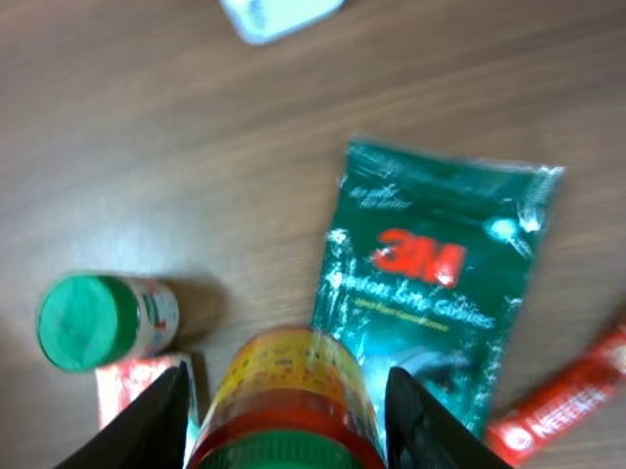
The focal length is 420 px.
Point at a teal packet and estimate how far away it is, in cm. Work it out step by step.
Pixel: (436, 233)
Opposite edges: (322, 271), (514, 317)
Span in pixels = sqrt((514 - 322)^2 + (317 - 271)^2) = 197 px
Actual span: about 13.3 cm
Distance = focal length * actual span / span in pixels = 420 * 13.3 / 197 = 28.4 cm
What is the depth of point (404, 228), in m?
0.303
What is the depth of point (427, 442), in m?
0.067
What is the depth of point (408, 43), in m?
0.339
